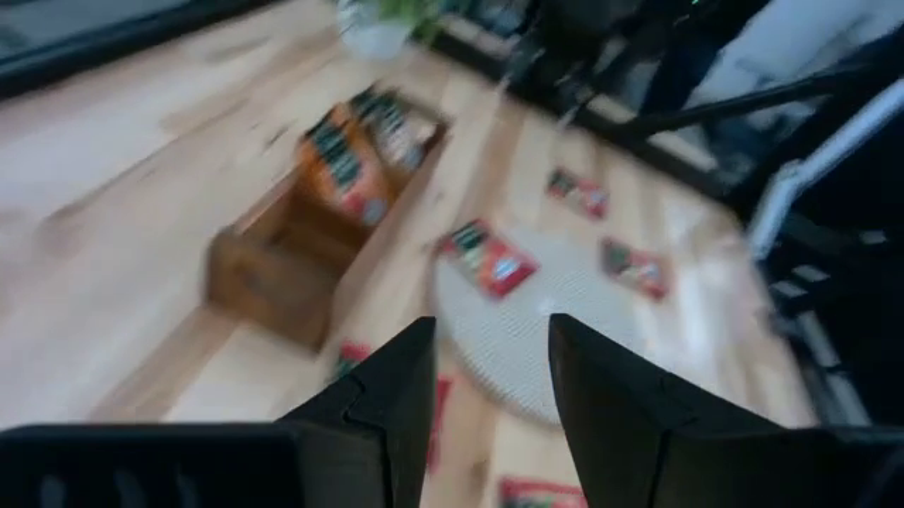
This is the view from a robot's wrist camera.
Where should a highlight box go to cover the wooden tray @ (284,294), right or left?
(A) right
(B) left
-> (B) left
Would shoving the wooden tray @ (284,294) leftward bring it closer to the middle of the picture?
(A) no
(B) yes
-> (A) no
